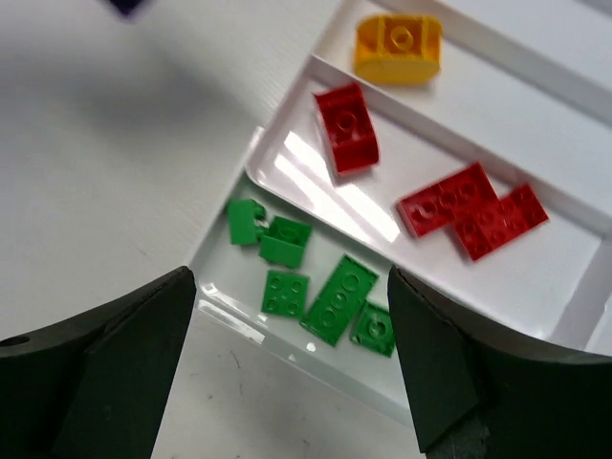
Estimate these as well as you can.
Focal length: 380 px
In real life, the green lego near 351,281 is about 6.3 cm long.
To fit around the green lego near 351,281, the fingers should spread 3.1 cm.
